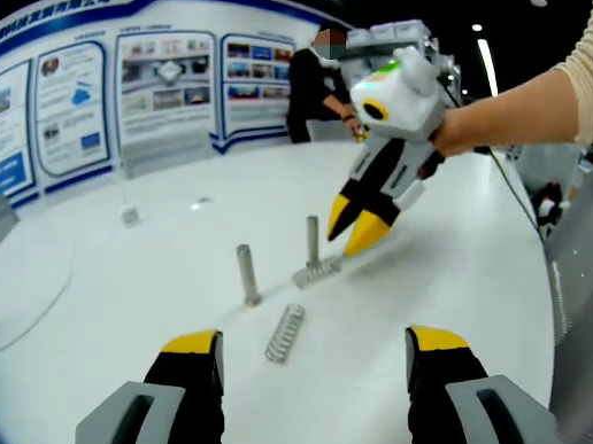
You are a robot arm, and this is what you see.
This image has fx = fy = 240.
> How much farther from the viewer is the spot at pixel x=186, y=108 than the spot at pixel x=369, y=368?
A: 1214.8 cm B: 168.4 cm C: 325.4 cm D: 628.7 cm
B
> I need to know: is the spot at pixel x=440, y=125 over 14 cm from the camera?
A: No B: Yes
B
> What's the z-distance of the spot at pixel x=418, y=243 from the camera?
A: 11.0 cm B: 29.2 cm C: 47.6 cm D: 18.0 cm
B
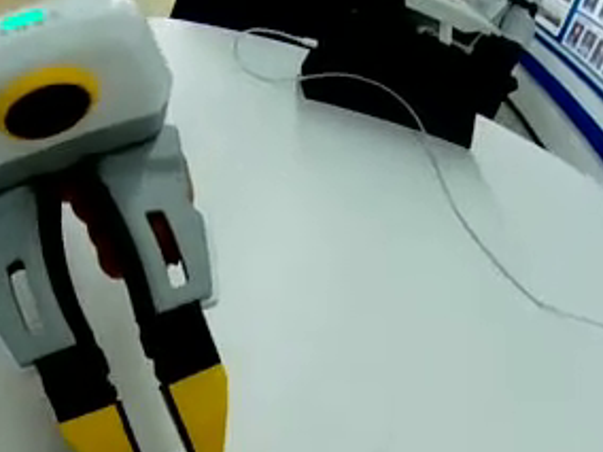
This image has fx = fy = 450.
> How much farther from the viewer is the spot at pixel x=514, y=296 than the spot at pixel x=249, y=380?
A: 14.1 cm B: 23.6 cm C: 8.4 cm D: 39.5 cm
A
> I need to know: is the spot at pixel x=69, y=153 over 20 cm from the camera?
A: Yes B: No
B
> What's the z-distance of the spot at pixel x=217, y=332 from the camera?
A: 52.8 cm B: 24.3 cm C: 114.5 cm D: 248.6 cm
B
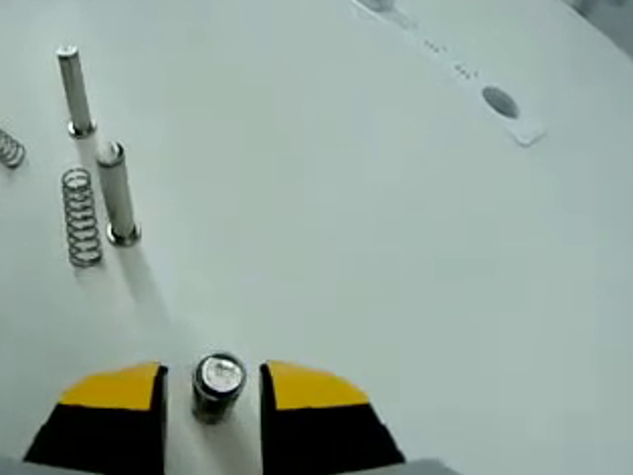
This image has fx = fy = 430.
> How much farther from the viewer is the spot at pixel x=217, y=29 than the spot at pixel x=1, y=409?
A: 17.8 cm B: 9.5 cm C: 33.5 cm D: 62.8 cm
A
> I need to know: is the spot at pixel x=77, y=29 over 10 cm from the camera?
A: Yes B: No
A
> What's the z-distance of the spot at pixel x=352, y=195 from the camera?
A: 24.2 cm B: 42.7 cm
A
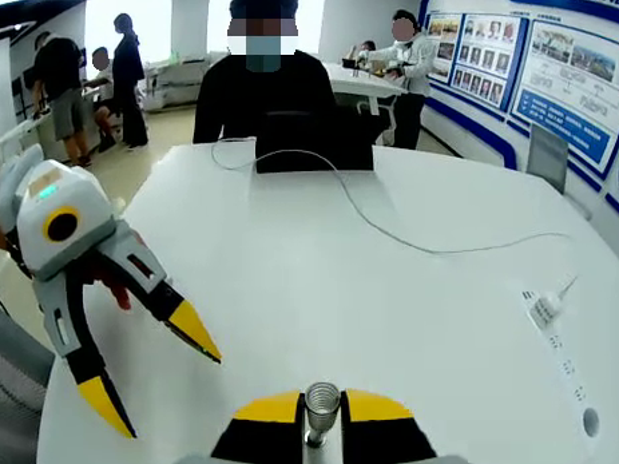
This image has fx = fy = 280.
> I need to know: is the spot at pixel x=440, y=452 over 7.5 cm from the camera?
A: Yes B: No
A
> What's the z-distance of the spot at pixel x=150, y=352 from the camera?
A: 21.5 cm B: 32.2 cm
A
